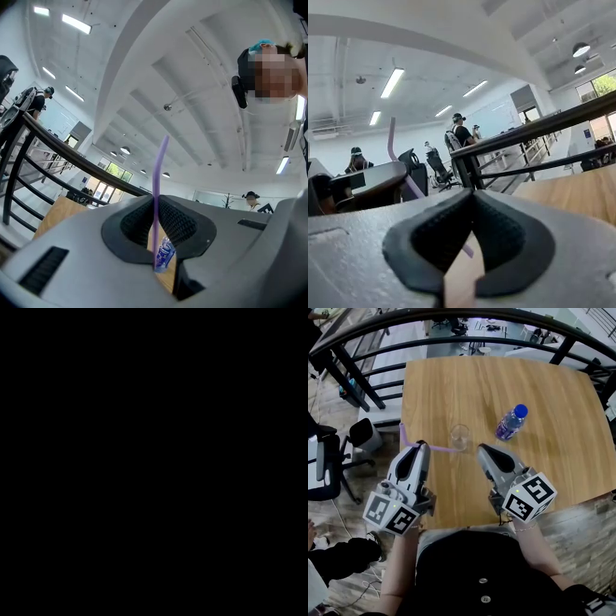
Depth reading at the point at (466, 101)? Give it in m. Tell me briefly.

It's about 6.09 m away.

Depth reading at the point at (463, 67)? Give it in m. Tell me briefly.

It's about 4.19 m away.

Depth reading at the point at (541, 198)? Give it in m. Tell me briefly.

It's about 0.50 m away.

